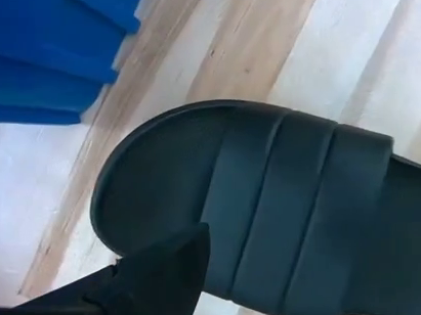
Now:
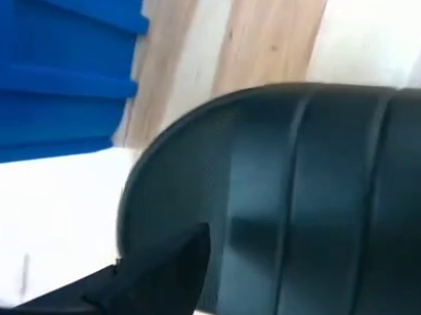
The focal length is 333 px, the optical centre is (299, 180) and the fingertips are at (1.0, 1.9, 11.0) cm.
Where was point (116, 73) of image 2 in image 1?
[101, 60]
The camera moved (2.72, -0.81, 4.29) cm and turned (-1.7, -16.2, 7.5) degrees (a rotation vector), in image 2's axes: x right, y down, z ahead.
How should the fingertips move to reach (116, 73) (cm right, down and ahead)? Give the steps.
In image 1: (101, 60)
Lens distortion: small
Without the rotation = (101, 60) rotated by (1.7, 16.2, -7.5) degrees = (199, 82)
Parallax in x = 199 - 116 = 83 px
Pixels from centre = 199 - 299 = -100 px
Depth = (focal length · move right - pixels from centre · move ahead) / parallax = (333 · 2.72 - (-100) · 4.29) / 83 = (905.76 - (-429)) / 83 = 1334.76 / 83 = 16.1 cm
Right of the camera ≈ -9.0 cm
Down from the camera ≈ -5.2 cm
Offset = (right, down, depth) - fingertips = (-9.0, -5.2, 16.1) - (1.0, 1.9, 11.0) = (-10.0, -7.1, 5.1) cm
Would the fingertips close on that exact spot? no
